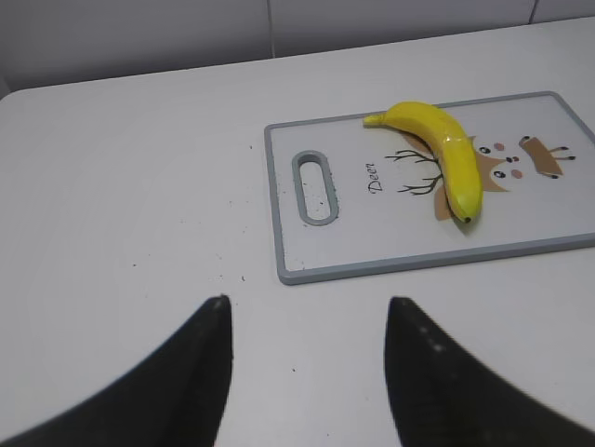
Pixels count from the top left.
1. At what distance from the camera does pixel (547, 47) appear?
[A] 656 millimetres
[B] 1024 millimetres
[A] 656 millimetres
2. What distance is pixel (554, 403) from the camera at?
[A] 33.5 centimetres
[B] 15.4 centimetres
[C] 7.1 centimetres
[A] 33.5 centimetres
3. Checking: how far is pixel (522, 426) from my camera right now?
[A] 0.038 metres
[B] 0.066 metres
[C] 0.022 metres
[B] 0.066 metres
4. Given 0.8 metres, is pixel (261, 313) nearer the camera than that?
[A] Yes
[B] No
[A] Yes
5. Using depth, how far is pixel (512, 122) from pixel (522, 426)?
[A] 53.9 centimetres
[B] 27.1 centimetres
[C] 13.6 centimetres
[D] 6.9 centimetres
[A] 53.9 centimetres
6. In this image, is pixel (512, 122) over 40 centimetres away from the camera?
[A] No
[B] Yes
[B] Yes
